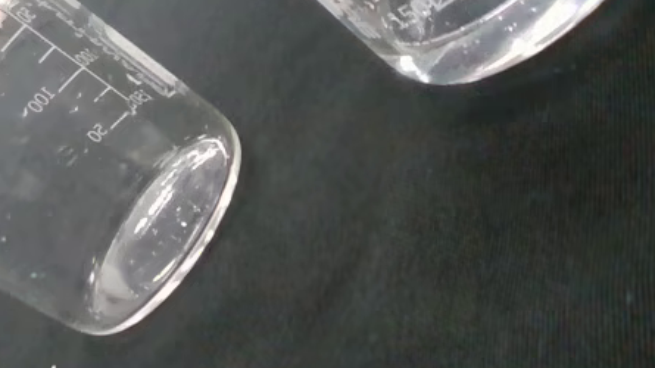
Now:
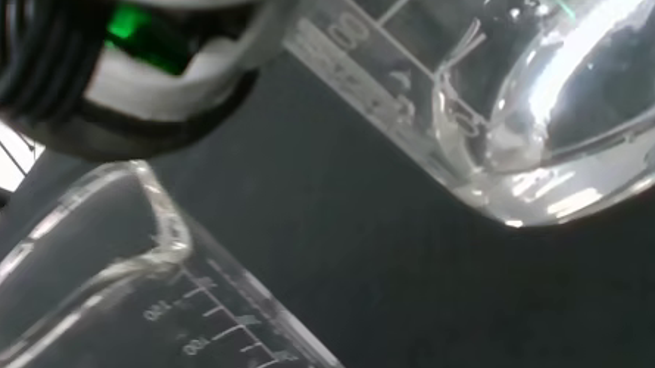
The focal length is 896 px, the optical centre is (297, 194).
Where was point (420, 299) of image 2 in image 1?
[290, 22]
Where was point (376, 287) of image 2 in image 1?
[253, 27]
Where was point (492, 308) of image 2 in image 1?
hidden
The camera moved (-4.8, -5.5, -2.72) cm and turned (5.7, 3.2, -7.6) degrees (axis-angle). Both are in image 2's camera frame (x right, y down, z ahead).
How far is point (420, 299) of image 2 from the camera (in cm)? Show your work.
Same point in image 1: (290, 22)
Lens distortion: small
With the camera's turn undone = (290, 22) rotated by (-5.7, -3.2, 7.6) degrees = (257, 110)
Parallax in y = 110 - 299 = -189 px
Pixels from centre = 110 - 194 = -84 px
Depth = (focal length · move down - pixels from centre · move ahead) / parallax = (896 · (-5.5) - (-84) · (-2.72)) / (-189) = (-4928 - 228.48) / (-189) = -5156.48 / (-189) = 27.3 cm
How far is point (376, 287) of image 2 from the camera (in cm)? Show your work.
Same point in image 1: (253, 27)
Lens distortion: small
With the camera's turn undone = (253, 27) rotated by (-5.7, -3.2, 7.6) degrees = (220, 110)
Parallax in y = 110 - 287 = -177 px
Pixels from centre = 110 - 194 = -84 px
Depth = (focal length · move down - pixels from centre · move ahead) / parallax = (896 · (-5.5) - (-84) · (-2.72)) / (-177) = (-4928 - 228.48) / (-177) = -5156.48 / (-177) = 29.1 cm
